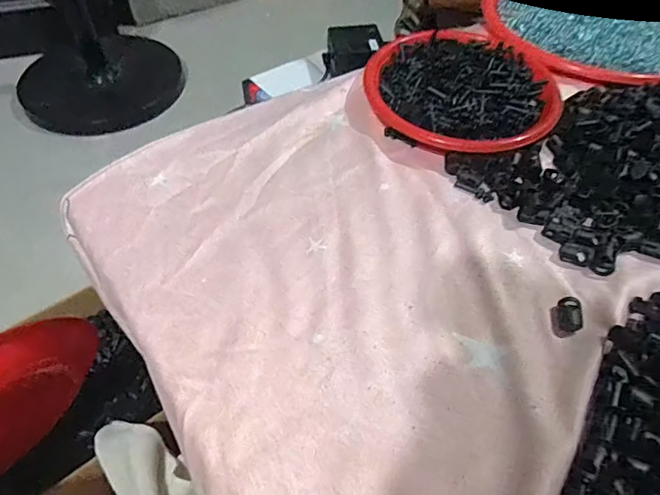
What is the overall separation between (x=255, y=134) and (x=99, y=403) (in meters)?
0.443

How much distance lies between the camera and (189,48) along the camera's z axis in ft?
4.837

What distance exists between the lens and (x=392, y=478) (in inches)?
9.57

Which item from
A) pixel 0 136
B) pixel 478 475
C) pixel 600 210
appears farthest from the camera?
pixel 0 136

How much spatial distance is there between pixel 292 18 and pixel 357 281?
1435 mm

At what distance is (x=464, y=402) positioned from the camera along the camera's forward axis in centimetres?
26.8

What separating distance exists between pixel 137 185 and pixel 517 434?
299mm

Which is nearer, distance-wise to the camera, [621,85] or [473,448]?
[473,448]

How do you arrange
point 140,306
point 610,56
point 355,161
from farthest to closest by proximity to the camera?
point 610,56
point 355,161
point 140,306

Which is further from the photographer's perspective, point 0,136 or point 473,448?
point 0,136

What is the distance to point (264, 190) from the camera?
364mm

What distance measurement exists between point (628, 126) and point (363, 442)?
306mm

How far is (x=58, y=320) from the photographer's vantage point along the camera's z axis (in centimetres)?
46.0

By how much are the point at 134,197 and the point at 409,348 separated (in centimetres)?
22.2

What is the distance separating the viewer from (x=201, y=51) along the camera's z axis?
149.5 cm

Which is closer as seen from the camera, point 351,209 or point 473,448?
point 473,448

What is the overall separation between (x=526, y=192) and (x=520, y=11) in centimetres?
25.1

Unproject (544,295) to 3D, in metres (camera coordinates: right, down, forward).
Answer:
(0.138, 0.031, 0.311)

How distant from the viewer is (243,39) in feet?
5.005

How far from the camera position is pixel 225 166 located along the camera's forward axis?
0.375m

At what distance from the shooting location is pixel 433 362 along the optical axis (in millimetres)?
283

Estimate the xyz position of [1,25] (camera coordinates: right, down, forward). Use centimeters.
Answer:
(-84.6, -57.3, 124.7)

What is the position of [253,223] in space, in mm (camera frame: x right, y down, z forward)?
(-54, -17, 344)
